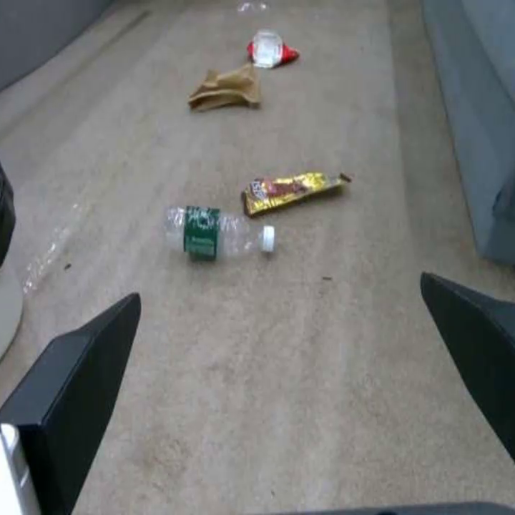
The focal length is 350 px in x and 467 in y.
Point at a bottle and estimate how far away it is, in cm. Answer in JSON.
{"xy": [207, 233], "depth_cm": 54.7}
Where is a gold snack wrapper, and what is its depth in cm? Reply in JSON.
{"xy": [265, 195], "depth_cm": 66.0}
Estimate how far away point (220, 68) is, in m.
1.073
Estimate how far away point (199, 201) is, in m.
0.683
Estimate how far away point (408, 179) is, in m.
0.699
